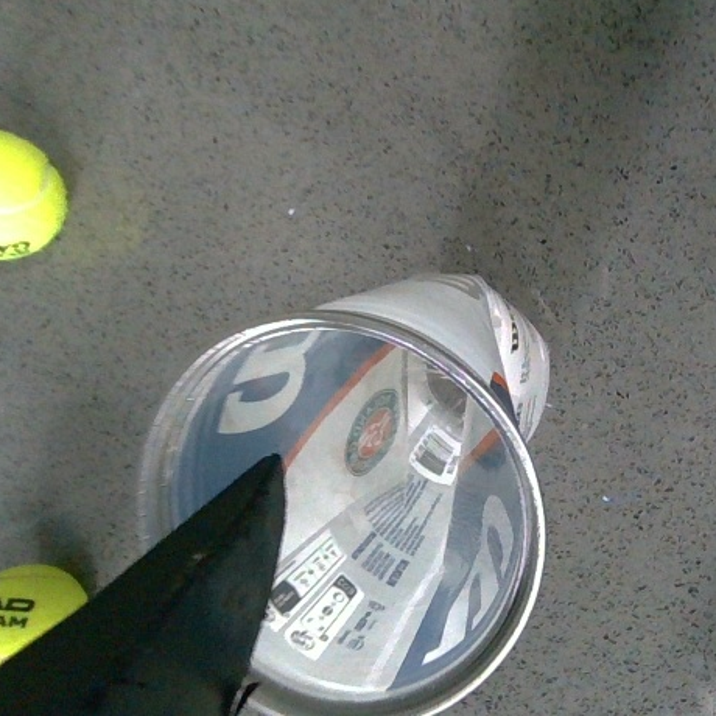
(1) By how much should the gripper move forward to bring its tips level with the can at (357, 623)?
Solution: To be level with the can at (357, 623), the gripper must still advance 0.019 metres.
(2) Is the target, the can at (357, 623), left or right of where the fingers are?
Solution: Relative to the end effector, the can at (357, 623) falls on the left.
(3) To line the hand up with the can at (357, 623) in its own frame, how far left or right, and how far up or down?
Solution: The in-plane displacement from the gripper axis to the can at (357, 623) amounts to 0.030 metres to the left and 0.062 metres down.
